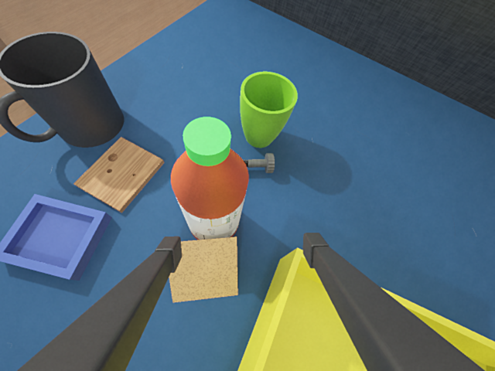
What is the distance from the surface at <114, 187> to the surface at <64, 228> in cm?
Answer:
7.1
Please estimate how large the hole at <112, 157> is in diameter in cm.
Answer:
1.3
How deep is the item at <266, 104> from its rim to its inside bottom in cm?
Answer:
9.0
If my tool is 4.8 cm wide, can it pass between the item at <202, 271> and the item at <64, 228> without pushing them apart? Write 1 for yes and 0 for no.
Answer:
1
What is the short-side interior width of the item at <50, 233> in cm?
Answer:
6.0
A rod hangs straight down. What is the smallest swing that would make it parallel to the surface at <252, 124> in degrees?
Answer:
5
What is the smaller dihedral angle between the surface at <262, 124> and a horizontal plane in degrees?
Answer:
86
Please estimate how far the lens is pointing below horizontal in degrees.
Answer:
64
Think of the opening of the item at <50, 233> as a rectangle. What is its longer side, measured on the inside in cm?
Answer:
7.1
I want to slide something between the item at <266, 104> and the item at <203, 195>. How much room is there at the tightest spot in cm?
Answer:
8.6
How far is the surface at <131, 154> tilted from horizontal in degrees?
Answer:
0
